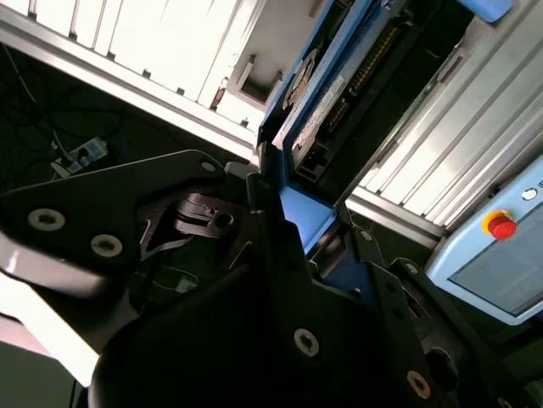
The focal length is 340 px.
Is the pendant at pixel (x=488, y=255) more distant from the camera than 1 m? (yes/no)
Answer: no
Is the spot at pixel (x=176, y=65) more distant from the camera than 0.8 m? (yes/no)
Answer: no
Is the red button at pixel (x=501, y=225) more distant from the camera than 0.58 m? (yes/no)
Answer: no
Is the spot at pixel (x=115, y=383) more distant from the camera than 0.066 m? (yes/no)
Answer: no
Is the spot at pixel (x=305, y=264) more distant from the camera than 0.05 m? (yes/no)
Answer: yes
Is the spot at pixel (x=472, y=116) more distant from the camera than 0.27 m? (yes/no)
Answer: yes
